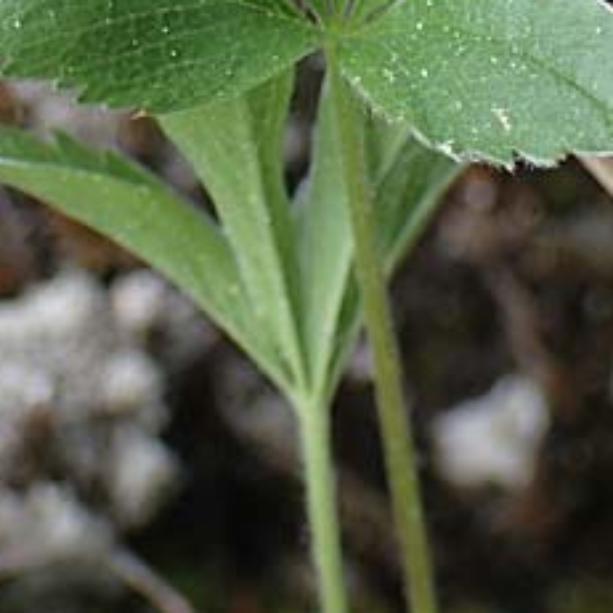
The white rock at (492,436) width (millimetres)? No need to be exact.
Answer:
Best guess: 8 mm.
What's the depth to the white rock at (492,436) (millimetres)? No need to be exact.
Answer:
It's roughly 210 mm from the lens.
